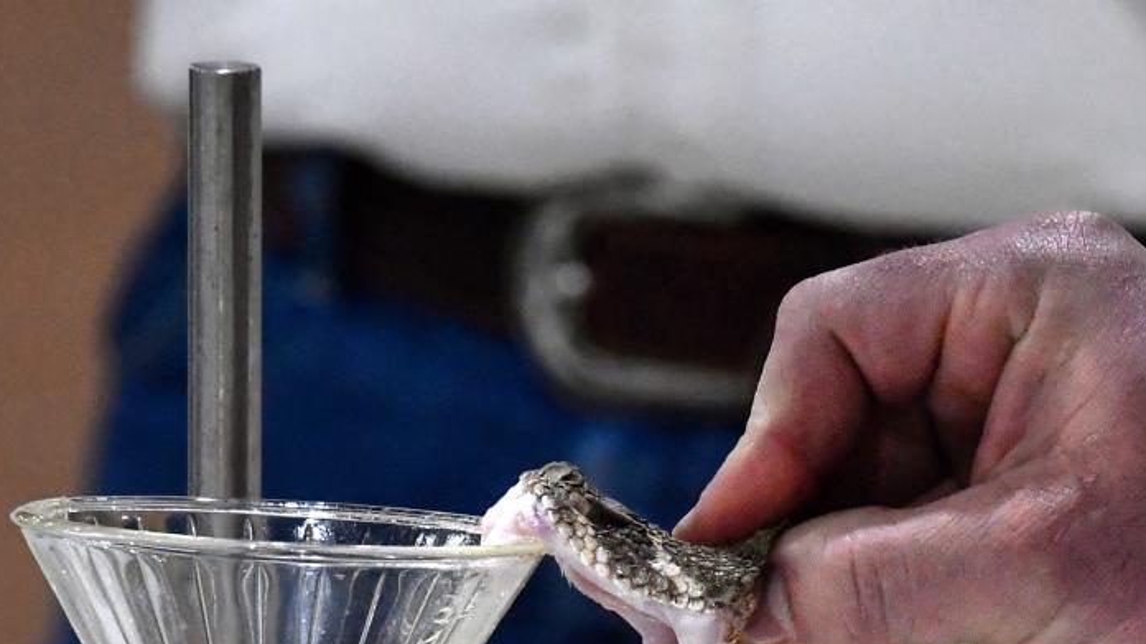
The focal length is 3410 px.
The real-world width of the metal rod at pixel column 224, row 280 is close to 1.1cm.
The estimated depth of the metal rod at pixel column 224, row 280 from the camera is 55.1cm.
